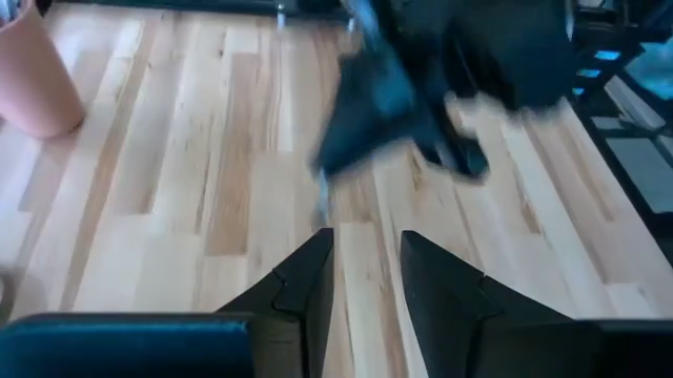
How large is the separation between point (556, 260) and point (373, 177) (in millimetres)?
210

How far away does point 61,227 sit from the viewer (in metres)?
0.302

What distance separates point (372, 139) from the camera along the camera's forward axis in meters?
0.209

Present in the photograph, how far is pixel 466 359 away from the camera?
0.064m

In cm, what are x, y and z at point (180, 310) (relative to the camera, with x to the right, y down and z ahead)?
(-13.1, 9.8, 28.0)

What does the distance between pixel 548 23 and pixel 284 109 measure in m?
0.309

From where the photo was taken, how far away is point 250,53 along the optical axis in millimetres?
461

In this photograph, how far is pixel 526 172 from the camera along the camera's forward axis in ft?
1.355

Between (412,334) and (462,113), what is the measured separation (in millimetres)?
296

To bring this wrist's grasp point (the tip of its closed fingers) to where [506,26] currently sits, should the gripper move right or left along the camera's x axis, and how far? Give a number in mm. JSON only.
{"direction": "right", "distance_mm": 71}

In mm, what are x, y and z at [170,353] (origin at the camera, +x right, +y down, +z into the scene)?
(-17, 17, 35)

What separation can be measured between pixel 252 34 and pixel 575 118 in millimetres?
476

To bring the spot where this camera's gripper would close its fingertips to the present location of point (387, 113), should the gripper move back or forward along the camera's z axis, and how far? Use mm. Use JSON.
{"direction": "forward", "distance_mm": 96}

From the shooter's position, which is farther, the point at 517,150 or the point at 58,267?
the point at 517,150

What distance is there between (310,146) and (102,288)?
0.238 metres

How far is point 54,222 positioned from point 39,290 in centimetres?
6.2

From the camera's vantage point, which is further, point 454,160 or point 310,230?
point 310,230

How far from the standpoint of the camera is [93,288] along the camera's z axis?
0.279 metres

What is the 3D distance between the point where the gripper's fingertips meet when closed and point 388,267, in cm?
22.5

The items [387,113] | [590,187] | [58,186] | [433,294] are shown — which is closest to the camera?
[433,294]

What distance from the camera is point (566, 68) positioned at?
16.5 cm

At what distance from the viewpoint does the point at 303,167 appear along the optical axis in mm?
373

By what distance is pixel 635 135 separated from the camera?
1.755 m

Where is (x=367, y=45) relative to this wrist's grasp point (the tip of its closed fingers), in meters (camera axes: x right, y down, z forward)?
(0.007, -0.105, 0.089)

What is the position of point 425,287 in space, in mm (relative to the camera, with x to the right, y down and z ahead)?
(21, 23, 82)

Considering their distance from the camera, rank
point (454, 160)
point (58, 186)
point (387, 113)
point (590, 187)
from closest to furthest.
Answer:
point (387, 113), point (454, 160), point (58, 186), point (590, 187)
